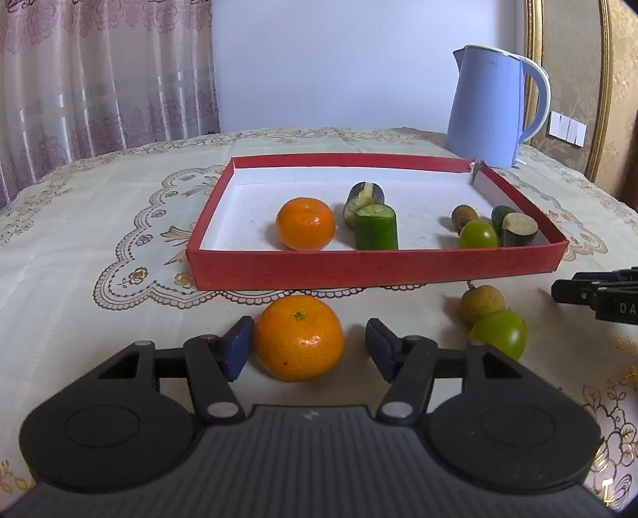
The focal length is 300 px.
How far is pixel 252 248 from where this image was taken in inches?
9.29

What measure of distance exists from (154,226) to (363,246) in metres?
0.201

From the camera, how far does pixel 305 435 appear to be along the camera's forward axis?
0.053 metres

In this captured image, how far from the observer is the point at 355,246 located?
0.237 meters

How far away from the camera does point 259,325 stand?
136 millimetres

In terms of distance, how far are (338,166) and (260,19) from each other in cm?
104.6

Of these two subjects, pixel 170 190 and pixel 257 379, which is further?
pixel 170 190

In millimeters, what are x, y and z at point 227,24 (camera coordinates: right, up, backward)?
(-354, 963, -946)

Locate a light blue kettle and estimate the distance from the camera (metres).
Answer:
(486,107), 0.427 metres

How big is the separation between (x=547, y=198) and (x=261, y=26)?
1161 mm

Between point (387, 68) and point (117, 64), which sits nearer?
point (117, 64)

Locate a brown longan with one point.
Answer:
[463, 216]

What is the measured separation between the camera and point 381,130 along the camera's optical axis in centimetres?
61.4

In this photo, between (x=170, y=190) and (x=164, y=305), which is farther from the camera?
(x=170, y=190)

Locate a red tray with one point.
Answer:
[359, 271]

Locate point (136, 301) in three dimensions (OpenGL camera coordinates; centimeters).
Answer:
(-12.4, -3.5, -18.3)

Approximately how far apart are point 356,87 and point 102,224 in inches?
41.00

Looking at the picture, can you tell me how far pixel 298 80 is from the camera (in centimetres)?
104.9

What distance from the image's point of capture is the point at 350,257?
0.594ft

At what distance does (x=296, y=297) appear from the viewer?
0.470 feet

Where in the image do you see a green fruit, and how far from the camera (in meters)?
[477, 234], 0.212 meters
